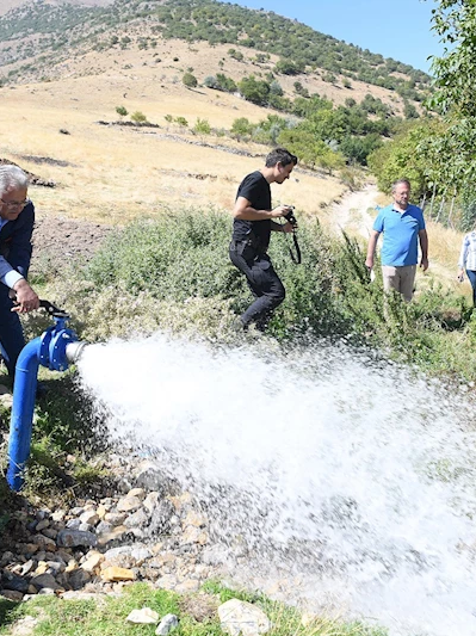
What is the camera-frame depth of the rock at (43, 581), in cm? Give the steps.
Edge pixels: (30, 582), (59, 583)
True size across the line of sight ≈ 14.0 cm
Apparent size = sqrt((59 - 30)^2 + (583 - 582)^2) = 29 px
Focal length ≈ 630 px
Distance from the camera = focal length * true size / apparent size = 630 * 14.0 / 29 = 304.1 cm
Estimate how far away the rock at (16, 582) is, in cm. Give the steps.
Edge pixels: (0, 579), (28, 585)
True size across the line of sight ≈ 13.9 cm
Apparent size = sqrt((28 - 0)^2 + (585 - 579)^2) = 29 px
Distance from the camera = focal length * true size / apparent size = 630 * 13.9 / 29 = 302.0 cm
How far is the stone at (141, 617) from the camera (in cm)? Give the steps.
Edge pixels: (126, 617), (159, 617)
True size across the line of sight ≈ 13.2 cm
Apparent size = 159 - 126 = 33 px
Distance from the camera = focal length * true size / apparent size = 630 * 13.2 / 33 = 252.0 cm
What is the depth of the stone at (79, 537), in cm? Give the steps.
Edge pixels: (56, 537), (97, 540)
True size across the line of sight ≈ 22.7 cm
Apparent size = sqrt((97 - 56)^2 + (540 - 537)^2) = 41 px
Distance from the camera = focal length * true size / apparent size = 630 * 22.7 / 41 = 348.8 cm
